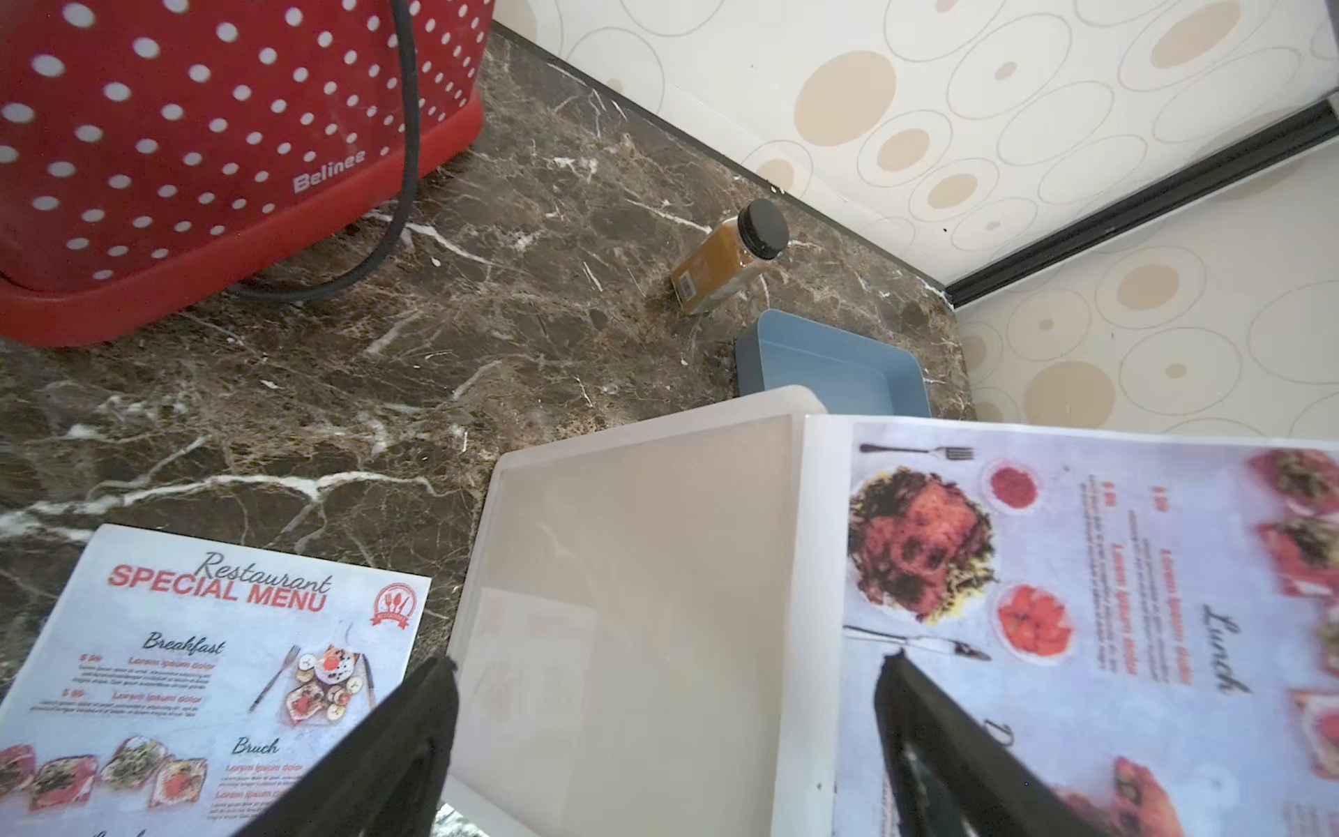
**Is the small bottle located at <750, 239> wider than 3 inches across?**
no

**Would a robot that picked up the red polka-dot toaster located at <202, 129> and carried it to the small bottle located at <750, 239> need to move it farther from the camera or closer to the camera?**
farther

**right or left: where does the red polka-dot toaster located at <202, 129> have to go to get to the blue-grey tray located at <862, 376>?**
right

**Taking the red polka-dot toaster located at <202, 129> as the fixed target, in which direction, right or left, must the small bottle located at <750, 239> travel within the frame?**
left

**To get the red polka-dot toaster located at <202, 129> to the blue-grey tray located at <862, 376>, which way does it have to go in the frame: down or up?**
down

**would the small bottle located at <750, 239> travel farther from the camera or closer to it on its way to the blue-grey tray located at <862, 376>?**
farther

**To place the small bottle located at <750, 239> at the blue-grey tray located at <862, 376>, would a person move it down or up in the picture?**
down

